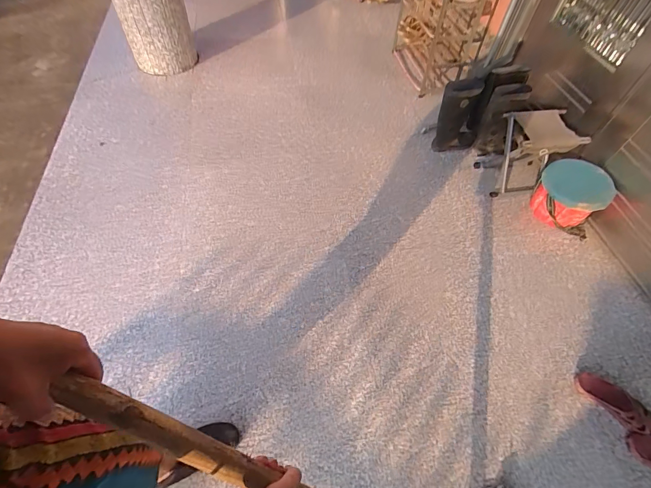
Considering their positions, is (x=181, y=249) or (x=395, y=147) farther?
(x=395, y=147)

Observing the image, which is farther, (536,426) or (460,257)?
(460,257)

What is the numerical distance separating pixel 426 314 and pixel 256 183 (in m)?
0.920

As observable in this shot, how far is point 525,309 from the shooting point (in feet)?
4.061

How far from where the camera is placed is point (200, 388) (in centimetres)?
102.5

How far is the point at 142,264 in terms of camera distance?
4.216 ft

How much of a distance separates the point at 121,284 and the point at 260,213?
575mm

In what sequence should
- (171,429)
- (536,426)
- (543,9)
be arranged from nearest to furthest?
(171,429), (536,426), (543,9)

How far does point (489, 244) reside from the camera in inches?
55.62

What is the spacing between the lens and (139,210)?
144.1 centimetres

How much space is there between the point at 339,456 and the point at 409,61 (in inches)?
95.44

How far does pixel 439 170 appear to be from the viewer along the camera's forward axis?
1652 millimetres

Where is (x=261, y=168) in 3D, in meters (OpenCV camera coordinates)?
(-0.305, -0.358, 1.624)

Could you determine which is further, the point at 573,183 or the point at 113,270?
the point at 573,183

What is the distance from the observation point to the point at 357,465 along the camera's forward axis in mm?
937

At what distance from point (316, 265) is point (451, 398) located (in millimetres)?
629

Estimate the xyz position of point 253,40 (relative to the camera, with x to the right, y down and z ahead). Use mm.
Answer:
(-498, -1399, 2365)

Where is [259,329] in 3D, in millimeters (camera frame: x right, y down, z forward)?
(-219, 285, 1142)

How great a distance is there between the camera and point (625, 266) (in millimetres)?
1391

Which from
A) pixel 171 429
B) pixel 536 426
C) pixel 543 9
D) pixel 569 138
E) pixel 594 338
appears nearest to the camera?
pixel 171 429

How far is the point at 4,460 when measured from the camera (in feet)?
1.334

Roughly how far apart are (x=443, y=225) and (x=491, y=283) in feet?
1.020

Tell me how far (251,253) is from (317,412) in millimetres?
617
